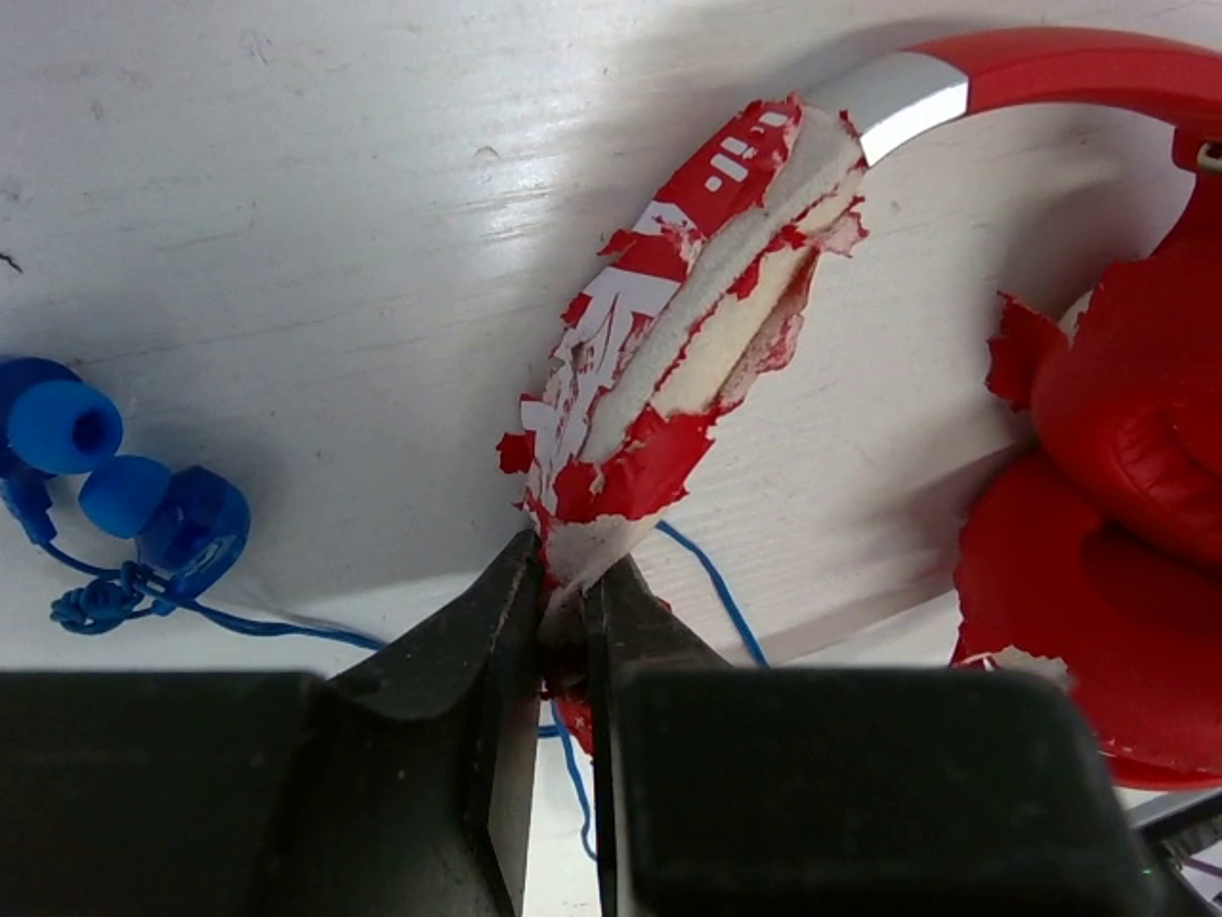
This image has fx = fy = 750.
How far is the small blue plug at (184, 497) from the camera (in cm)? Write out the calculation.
Actual span ≈ 1.4 cm
Endpoints: (138, 544), (211, 471)
Apparent span = √((211 - 138)² + (544 - 471)²) = 103 px
Distance from the camera = focal length · actual span / apparent span = 750 · 1.4 / 103 = 10.2 cm
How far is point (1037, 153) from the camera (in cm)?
13.3
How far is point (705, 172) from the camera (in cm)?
10.5
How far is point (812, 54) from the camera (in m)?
0.109
